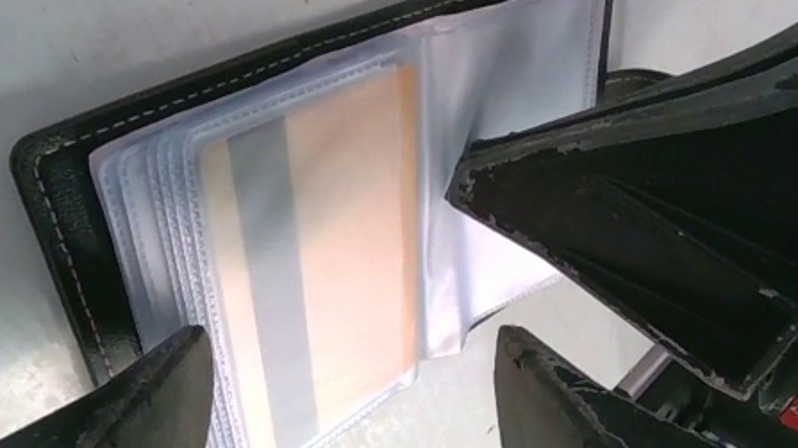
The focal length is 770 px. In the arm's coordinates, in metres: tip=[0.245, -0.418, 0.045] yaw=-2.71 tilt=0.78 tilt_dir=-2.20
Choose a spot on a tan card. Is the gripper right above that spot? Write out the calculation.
Tan card: at (349, 213)
Going straight down, the gripper lands at: (276, 289)
Gap right in the image ≈ 0.020 m
Gap up in the image ≈ 0.010 m
Image right, in the arm's axes = (cos(yaw), sin(yaw)) = (cos(-2.71), sin(-2.71)) = (-0.908, -0.418)
Image up, in the arm's axes = (-sin(yaw), cos(yaw)) = (0.418, -0.908)
Move = gap right × image right + gap up × image up = 0.020 × (-0.908, -0.418) + 0.010 × (0.418, -0.908) = (-0.014, -0.017) m
Goal = tip + move = (0.245, -0.418) + (-0.014, -0.017) = (0.231, -0.435) m
Length of the move = √((-0.014)² + (-0.017)²) = 0.022 m
Lined up (within 0.02 m)? 0.022 ≥ 0.02, so no
